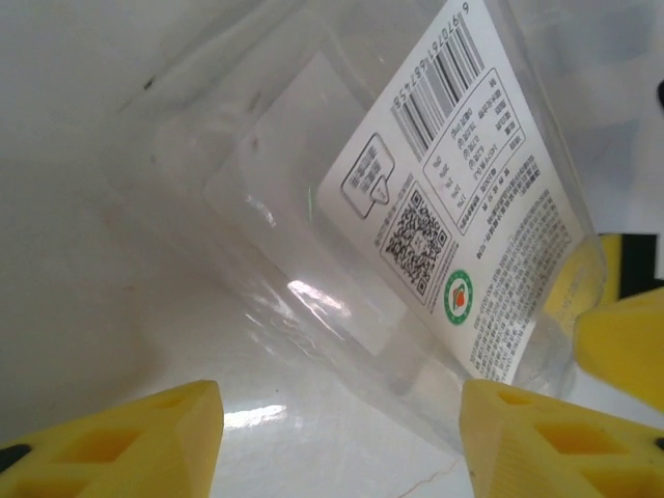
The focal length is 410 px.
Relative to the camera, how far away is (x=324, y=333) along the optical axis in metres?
0.130

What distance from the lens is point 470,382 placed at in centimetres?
8.8

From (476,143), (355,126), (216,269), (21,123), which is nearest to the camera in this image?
(21,123)

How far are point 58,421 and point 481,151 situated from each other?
17.1cm

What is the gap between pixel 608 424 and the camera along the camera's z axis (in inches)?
2.68

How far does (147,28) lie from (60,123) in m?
0.030

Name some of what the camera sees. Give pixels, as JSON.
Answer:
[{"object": "clear bottle", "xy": [311, 228]}]

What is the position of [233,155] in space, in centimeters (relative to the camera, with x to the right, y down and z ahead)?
(-2.6, -2.5, 10.7)

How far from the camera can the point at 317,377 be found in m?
0.130

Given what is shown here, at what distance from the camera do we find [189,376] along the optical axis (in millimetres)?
104

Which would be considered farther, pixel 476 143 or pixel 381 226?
pixel 476 143

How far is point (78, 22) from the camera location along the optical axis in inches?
3.31

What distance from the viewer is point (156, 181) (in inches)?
3.77

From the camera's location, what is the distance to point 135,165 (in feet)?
0.304

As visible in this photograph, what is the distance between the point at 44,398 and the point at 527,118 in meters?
0.214

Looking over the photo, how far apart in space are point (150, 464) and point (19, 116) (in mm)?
70

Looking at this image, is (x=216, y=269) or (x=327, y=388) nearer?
(x=216, y=269)

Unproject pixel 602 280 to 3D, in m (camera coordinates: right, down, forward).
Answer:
(0.124, 0.015, 0.187)
